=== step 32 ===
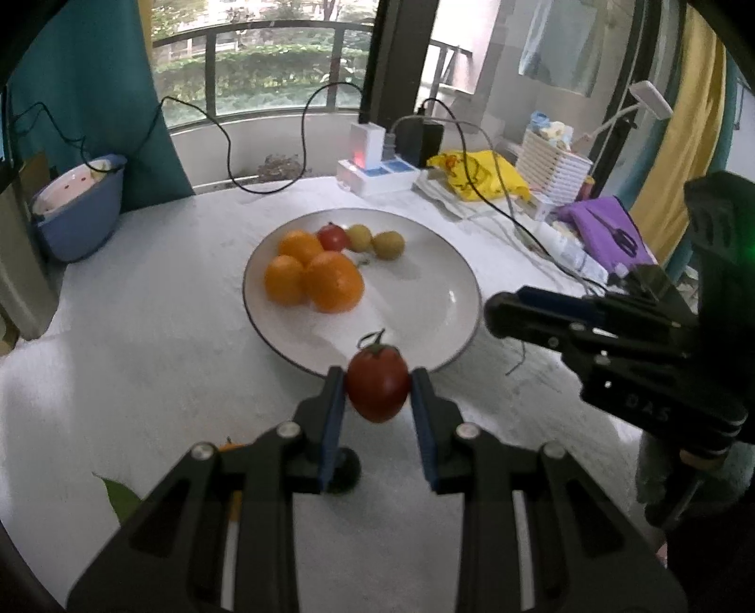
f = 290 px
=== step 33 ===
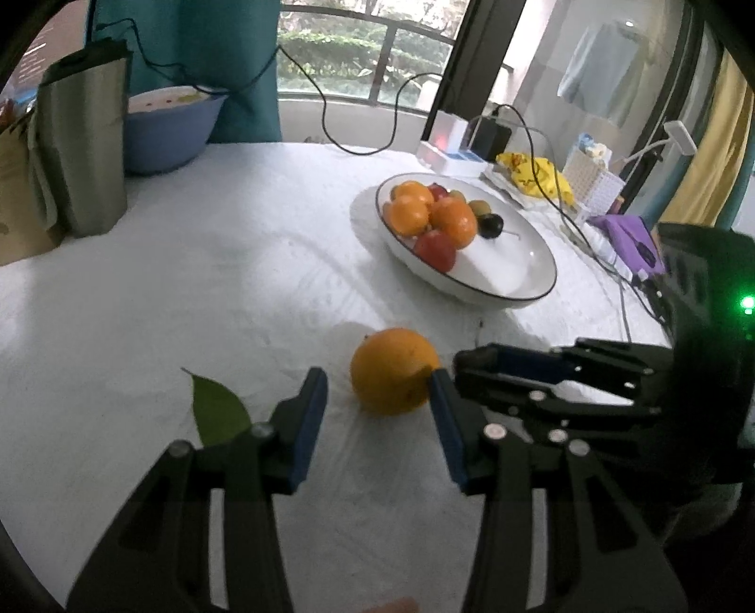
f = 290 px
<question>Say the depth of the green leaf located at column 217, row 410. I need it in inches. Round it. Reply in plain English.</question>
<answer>Around 5 in.</answer>
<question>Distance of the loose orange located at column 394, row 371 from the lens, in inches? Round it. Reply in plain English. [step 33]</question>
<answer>It's about 5 in away.</answer>
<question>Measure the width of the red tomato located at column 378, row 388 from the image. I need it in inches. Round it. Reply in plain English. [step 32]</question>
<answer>Something like 1 in.</answer>
